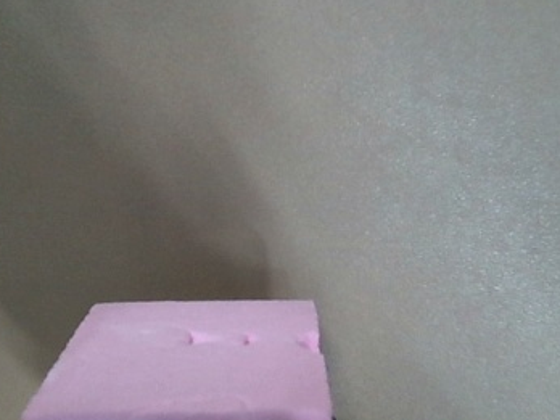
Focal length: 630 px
**Question:** The point at (23, 372) and the point at (258, 308): distance?
A. 4.4cm B. 19.5cm C. 2.1cm D. 9.3cm
**Answer:** D

**Question:** Which of the point at (216, 419) and the point at (15, 189) is at the front, depth-wise?
A. the point at (15, 189) B. the point at (216, 419)
**Answer:** B

**Question:** Looking at this photo, what's the depth of the point at (86, 29)?
A. 8.6cm B. 18.2cm C. 38.3cm D. 80.6cm
**Answer:** B

**Question:** Is the point at (23, 372) or the point at (258, 308) the nearer one?
A. the point at (258, 308) B. the point at (23, 372)
**Answer:** A

**Question:** how far the point at (86, 29) from the point at (15, 189)
A. 3.8cm B. 2.6cm C. 7.9cm D. 5.5cm
**Answer:** D

**Question:** What's the camera depth reading for the point at (97, 15)?
A. 18.1cm B. 8.4cm C. 12.3cm
**Answer:** A

